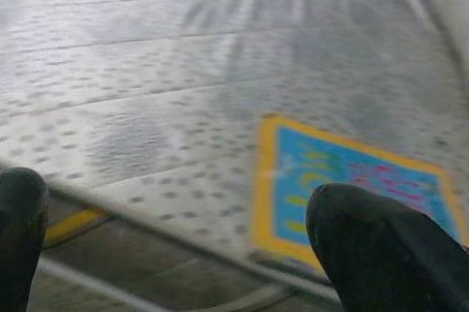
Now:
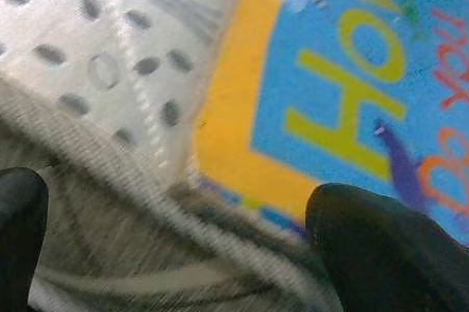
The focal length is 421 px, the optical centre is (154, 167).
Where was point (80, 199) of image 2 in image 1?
[213, 267]
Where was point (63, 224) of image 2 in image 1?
[208, 279]
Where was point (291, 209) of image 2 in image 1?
[296, 256]
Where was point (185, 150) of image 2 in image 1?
[250, 241]
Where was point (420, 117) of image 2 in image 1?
hidden
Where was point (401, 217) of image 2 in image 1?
on the gripper
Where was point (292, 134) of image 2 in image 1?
[290, 229]
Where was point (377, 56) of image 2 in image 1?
hidden
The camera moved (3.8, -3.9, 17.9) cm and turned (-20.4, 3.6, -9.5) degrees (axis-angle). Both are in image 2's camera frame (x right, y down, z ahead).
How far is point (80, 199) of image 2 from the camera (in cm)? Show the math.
Same point in image 1: (213, 267)
Lens distortion: small
Corrected for the turn = (213, 267) rotated by (20.4, -3.6, 9.5) degrees = (181, 121)
Shift in x = 181 − 80 = 101 px
Pixels from centre = 181 − 154 = 27 px
Depth = (focal length × move right − pixels from centre × move ahead) / shift = (421 × 3.8 − 27 × 17.9) / 101 = (1599.8 − 483.3) / 101 = 1116.5 / 101 = 11.1 cm
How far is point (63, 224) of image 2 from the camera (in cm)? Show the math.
Same point in image 1: (208, 279)
Lens distortion: small
Corrected for the turn = (208, 279) rotated by (20.4, -3.6, 9.5) degrees = (174, 132)
Shift in x = 174 − 63 = 111 px
Pixels from centre = 174 − 154 = 20 px
Depth = (focal length × move right − pixels from centre × move ahead) / shift = (421 × 3.8 − 20 × 17.9) / 111 = (1599.8 − 358) / 111 = 1241.8 / 111 = 11.2 cm
